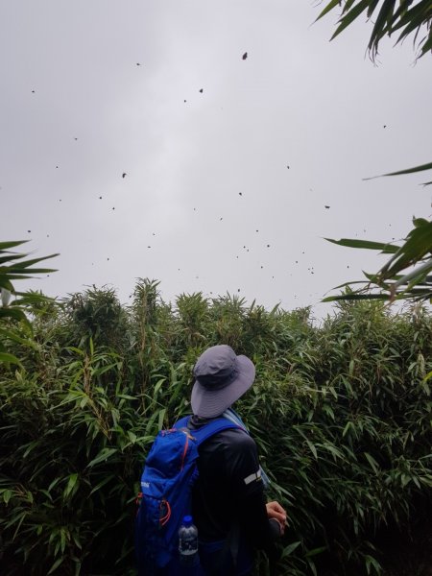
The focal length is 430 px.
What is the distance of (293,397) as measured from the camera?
2602 mm

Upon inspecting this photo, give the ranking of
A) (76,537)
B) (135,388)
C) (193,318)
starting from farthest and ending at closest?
(193,318) > (135,388) > (76,537)

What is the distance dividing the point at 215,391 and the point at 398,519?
2021 millimetres

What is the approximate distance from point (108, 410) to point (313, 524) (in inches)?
51.3

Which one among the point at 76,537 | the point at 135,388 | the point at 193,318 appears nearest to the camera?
the point at 76,537

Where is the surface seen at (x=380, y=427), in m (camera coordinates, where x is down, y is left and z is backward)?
(0.92, -1.08, -2.79)

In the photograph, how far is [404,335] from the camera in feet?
10.1

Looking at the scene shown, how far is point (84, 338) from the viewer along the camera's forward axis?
8.73ft

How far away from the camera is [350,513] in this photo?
2592 millimetres

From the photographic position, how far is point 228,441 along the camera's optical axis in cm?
138

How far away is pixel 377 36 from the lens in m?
2.07

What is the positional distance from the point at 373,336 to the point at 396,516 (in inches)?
44.3

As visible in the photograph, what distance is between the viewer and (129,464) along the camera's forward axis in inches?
83.7

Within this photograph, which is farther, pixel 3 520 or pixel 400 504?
pixel 400 504

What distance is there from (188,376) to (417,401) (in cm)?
157

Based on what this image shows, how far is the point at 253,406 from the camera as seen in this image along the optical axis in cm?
238

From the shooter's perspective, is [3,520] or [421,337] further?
[421,337]

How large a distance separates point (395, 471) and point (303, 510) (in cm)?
69

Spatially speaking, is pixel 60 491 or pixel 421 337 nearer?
pixel 60 491

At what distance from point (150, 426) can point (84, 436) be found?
1.18ft

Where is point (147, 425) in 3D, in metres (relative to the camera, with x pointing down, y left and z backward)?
(0.72, 0.36, -2.21)

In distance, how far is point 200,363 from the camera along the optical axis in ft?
5.29

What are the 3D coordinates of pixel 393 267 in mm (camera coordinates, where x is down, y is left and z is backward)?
(-55, -475, -1140)
